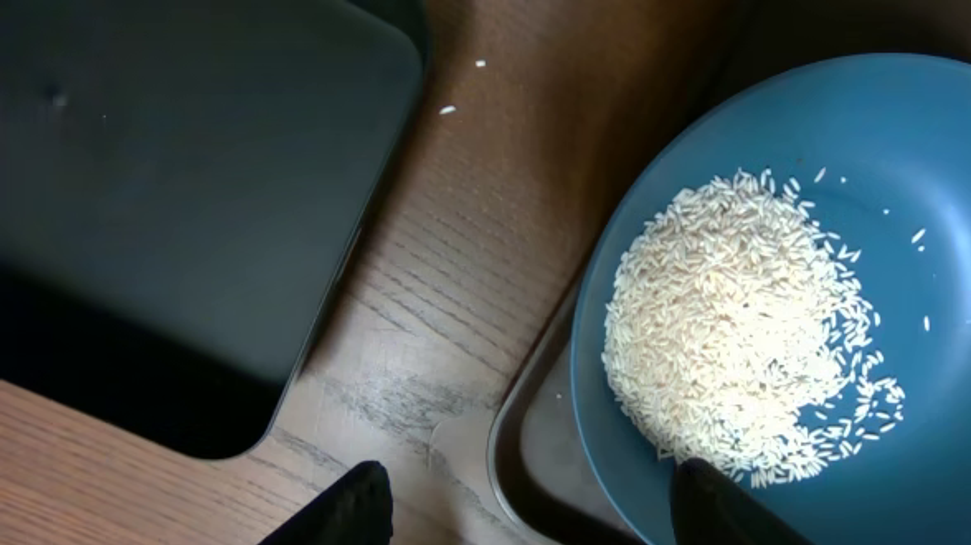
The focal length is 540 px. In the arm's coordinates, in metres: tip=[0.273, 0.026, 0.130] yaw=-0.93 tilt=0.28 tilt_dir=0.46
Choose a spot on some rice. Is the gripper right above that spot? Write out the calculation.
Rice: at (729, 352)
Spot straight below the gripper: (514, 316)
Gap right in the image ~ 0.091 m
Gap up in the image ~ -0.014 m
Image right, in the arm's axes = (cos(yaw), sin(yaw)) = (cos(-0.93), sin(-0.93)) = (0.598, -0.802)
Image up, in the arm's axes = (-sin(yaw), cos(yaw)) = (0.802, 0.598)
Move = gap right * image right + gap up * image up = 0.091 * (0.598, -0.802) + (-0.014) * (0.802, 0.598) = (0.043, -0.081) m
Target = tip + move = (0.273, 0.026) + (0.043, -0.081) = (0.316, -0.055) m
Length of the move = sqrt(0.043**2 + (-0.081)**2) = 0.092 m
Lined up (within 0.02 m)? 0.092 >= 0.02, so no
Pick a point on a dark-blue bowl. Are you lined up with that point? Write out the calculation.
Dark-blue bowl: at (915, 124)
Spot straight below the gripper: (514, 316)
Gap right in the image ~ 0.147 m
Gap up in the image ~ 0.079 m
Image right, in the arm's axes = (cos(yaw), sin(yaw)) = (cos(-0.93), sin(-0.93)) = (0.598, -0.802)
Image up, in the arm's axes = (-sin(yaw), cos(yaw)) = (0.802, 0.598)
Move = gap right * image right + gap up * image up = 0.147 * (0.598, -0.802) + 0.079 * (0.802, 0.598) = (0.151, -0.071) m
Target = tip + move = (0.273, 0.026) + (0.151, -0.071) = (0.424, -0.045) m
Length of the move = sqrt(0.151**2 + (-0.071)**2) = 0.167 m
Lined up (within 0.02 m)? 0.167 >= 0.02, so no
